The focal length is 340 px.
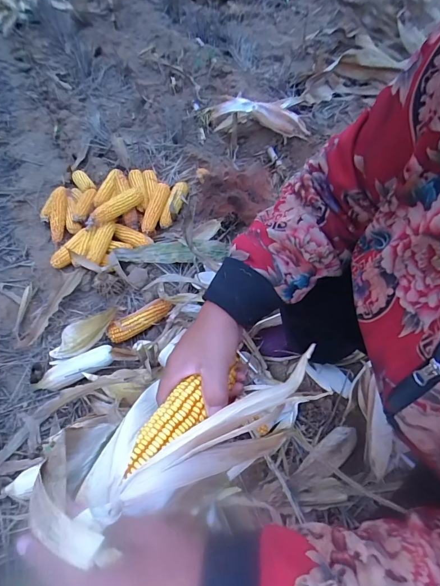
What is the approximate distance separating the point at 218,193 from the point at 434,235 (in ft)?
2.73

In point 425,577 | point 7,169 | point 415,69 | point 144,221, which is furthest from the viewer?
point 7,169

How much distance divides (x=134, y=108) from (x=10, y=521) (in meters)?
1.55

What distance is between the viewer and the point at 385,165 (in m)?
0.30

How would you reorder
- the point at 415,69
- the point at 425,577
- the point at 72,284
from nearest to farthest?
1. the point at 425,577
2. the point at 415,69
3. the point at 72,284

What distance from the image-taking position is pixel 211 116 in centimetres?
120.7

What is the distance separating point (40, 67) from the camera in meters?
1.91

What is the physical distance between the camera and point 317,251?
1.204ft

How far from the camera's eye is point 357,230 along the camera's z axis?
37.1cm

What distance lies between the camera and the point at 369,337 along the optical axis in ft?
1.09

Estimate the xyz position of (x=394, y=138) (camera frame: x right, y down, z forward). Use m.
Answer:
(0.144, -0.127, 0.292)

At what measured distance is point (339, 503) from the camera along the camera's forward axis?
606 millimetres

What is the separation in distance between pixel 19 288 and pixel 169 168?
65.0 cm

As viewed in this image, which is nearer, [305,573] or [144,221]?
[305,573]

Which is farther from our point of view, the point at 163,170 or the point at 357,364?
the point at 163,170

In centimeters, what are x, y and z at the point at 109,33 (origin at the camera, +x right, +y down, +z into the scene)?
(-64.4, -150.3, 202.3)

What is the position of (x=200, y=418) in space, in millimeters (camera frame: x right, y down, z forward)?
(-18, 116, 315)

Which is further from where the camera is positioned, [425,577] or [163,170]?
[163,170]

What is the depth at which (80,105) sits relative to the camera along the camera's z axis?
1.61 meters

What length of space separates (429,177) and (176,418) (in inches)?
11.10

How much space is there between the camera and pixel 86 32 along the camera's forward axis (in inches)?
78.88

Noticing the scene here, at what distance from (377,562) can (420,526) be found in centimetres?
4.6

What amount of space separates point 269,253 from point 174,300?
517mm
